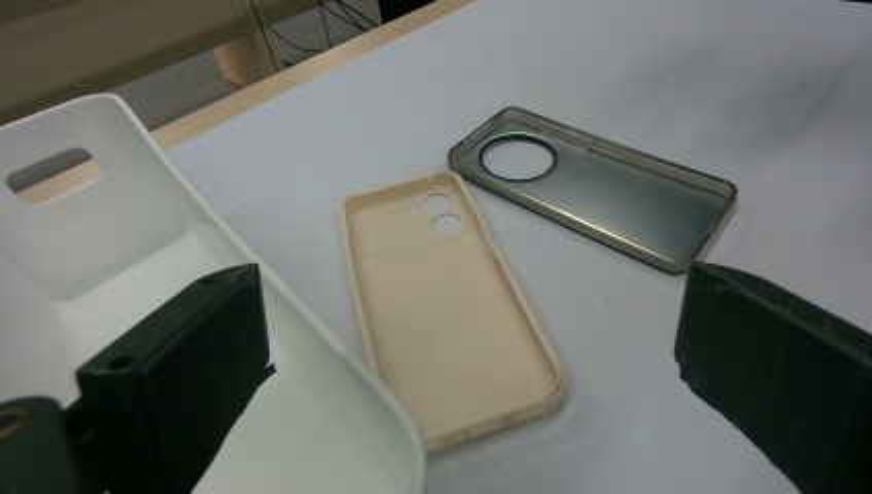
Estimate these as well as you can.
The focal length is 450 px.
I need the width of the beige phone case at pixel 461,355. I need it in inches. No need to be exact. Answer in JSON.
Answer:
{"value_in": 3}
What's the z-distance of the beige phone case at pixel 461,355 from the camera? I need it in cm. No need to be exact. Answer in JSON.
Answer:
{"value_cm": 21}
